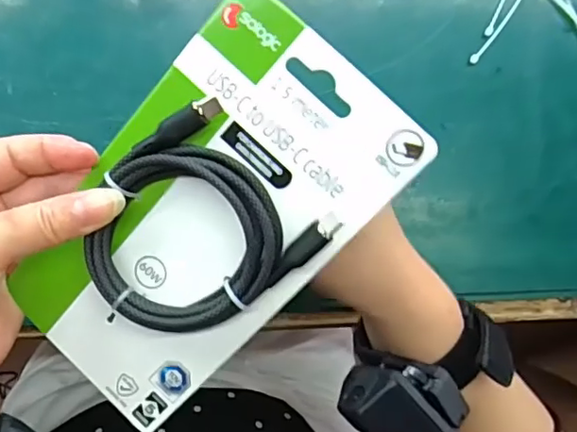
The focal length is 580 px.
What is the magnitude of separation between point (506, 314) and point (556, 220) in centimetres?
6.6

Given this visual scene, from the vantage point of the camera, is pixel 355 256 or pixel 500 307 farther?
pixel 500 307

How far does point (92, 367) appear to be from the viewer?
0.256 meters

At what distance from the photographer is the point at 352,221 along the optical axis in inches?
9.19

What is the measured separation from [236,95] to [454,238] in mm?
198

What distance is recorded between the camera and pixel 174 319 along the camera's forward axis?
9.21 inches

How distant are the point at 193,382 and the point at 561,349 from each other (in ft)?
2.984

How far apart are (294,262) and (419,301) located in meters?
0.084

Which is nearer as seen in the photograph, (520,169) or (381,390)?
(381,390)

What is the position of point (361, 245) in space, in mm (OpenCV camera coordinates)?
(33, 15, 285)

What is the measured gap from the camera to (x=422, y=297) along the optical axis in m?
0.283

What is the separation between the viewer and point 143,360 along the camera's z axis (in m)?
0.252

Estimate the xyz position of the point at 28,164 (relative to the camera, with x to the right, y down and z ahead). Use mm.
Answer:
(-114, -23, 239)

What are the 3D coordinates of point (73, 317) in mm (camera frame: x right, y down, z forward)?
(-100, 47, 253)

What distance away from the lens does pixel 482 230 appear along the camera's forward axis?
0.378 m

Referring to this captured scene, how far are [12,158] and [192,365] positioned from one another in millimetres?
121

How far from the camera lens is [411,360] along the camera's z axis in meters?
0.297

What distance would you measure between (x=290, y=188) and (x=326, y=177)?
0.57 inches

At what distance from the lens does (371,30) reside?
380 millimetres

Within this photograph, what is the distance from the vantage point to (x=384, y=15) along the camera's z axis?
384 mm
